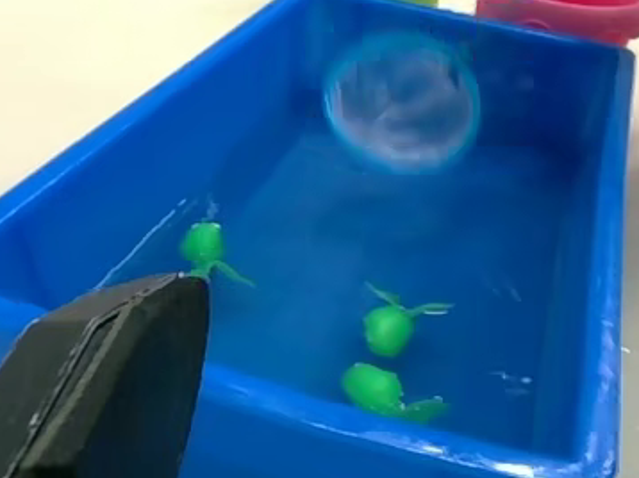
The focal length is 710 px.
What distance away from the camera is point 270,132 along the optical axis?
0.36 metres

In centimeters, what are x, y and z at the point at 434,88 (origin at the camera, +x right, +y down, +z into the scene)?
(5.7, -7.4, 34.3)

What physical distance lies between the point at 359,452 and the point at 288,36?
259 millimetres

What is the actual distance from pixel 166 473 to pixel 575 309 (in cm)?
15.5

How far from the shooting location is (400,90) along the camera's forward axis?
345mm

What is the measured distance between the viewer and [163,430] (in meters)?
0.08

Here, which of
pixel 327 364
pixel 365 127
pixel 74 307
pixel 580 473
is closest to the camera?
pixel 74 307

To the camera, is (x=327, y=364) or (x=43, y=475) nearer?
(x=43, y=475)

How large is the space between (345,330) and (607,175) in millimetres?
107

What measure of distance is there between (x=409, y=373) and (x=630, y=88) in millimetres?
160

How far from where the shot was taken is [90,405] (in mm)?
65

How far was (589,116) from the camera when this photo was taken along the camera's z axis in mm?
341

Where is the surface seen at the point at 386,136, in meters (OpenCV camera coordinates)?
(0.032, -0.049, 0.338)

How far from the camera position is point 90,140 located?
24.0cm

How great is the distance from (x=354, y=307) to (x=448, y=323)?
3.6 cm

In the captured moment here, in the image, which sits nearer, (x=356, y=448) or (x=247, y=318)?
(x=356, y=448)

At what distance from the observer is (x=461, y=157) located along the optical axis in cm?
36.2

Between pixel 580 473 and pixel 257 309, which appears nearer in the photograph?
pixel 580 473

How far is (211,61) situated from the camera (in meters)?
0.29

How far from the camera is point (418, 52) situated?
1.156 feet

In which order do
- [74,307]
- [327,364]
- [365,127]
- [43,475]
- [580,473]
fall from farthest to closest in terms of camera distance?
[365,127] > [327,364] > [580,473] > [74,307] > [43,475]

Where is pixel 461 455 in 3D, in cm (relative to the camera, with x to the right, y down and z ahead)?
(2.9, 4.5, 14.0)

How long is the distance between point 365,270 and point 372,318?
42 millimetres
